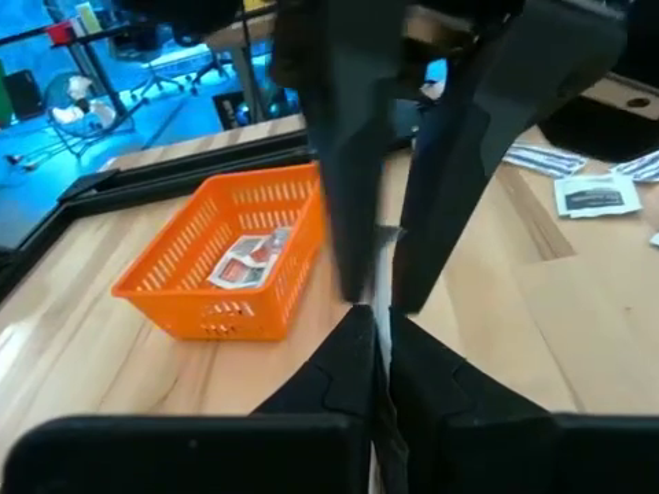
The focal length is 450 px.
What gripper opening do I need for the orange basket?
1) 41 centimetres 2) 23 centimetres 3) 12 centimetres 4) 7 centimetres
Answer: 3
